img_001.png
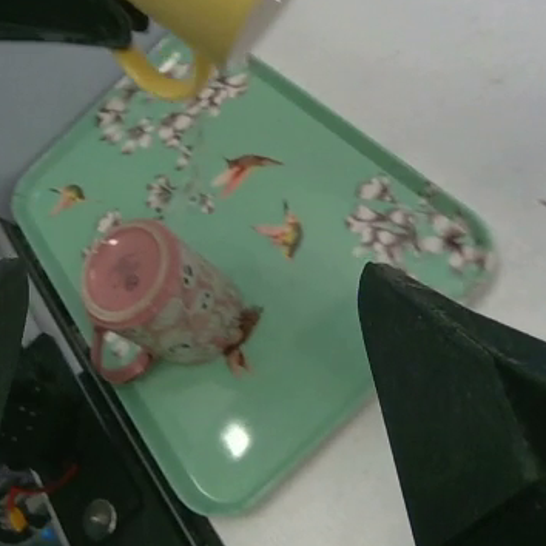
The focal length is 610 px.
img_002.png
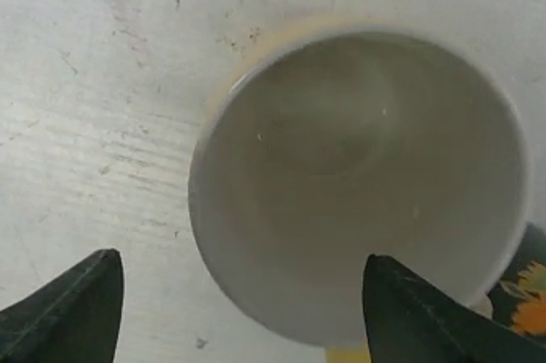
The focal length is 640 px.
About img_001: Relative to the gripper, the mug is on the left.
